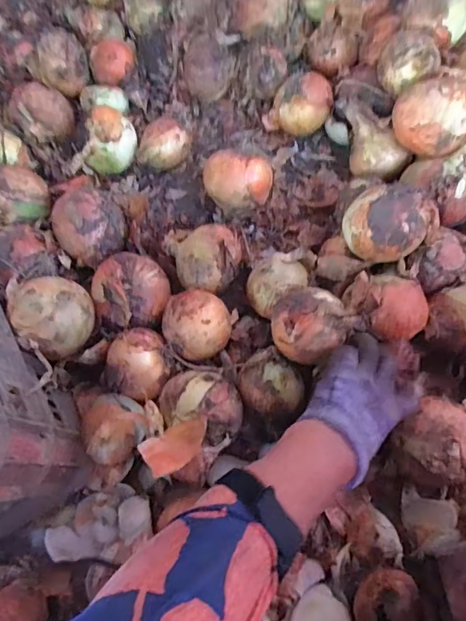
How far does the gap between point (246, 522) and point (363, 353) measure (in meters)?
0.214

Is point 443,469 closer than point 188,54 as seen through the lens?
Yes

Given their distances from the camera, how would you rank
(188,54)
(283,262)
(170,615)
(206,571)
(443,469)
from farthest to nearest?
1. (188,54)
2. (283,262)
3. (443,469)
4. (206,571)
5. (170,615)

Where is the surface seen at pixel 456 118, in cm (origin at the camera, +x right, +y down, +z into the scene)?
(24.4, -20.9, 48.6)

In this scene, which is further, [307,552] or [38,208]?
[38,208]

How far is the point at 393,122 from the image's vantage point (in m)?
0.528

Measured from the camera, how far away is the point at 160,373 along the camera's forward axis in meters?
0.482

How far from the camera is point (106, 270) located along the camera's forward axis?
0.497 meters

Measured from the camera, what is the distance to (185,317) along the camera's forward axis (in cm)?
48.1

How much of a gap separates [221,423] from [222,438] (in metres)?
0.015

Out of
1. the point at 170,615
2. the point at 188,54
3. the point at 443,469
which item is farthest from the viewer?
the point at 188,54

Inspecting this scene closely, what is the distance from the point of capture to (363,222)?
1.501ft

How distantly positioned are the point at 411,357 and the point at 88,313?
1.141ft

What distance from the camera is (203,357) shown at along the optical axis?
0.492m

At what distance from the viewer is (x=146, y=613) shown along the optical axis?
19.8 centimetres

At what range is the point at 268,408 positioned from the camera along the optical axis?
45.0 centimetres

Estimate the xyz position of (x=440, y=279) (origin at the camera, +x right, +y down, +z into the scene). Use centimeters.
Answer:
(22.8, -3.4, 48.9)

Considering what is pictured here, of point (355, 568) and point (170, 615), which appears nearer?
point (170, 615)

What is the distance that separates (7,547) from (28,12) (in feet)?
2.632

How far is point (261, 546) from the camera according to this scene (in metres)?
0.256

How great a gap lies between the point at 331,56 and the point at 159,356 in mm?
485

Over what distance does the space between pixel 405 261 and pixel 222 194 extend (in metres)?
0.229

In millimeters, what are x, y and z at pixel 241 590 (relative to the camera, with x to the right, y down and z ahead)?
(4, 146, 232)
